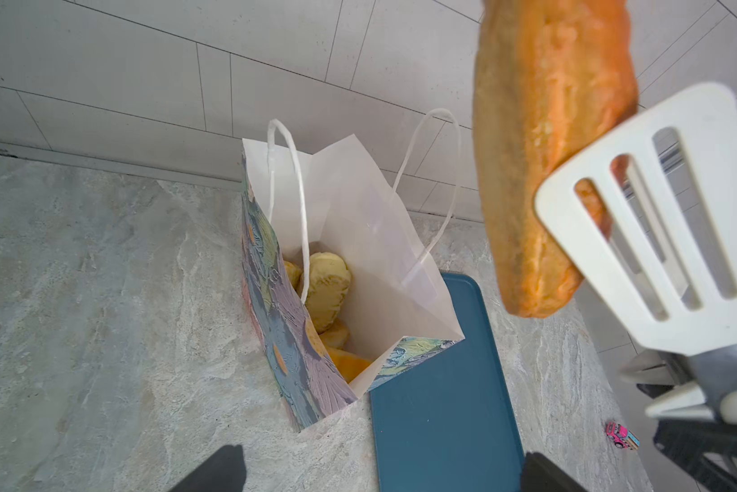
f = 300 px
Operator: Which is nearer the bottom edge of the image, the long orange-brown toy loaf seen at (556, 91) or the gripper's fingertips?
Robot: the gripper's fingertips
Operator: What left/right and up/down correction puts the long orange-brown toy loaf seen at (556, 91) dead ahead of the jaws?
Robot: 5.7 cm right, then 9.7 cm up
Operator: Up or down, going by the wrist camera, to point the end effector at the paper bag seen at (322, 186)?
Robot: up
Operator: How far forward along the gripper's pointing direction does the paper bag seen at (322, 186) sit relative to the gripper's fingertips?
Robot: 26.3 cm
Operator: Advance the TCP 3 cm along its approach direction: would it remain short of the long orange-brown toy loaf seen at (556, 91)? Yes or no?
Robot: yes
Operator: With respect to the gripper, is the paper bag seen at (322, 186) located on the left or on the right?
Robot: left
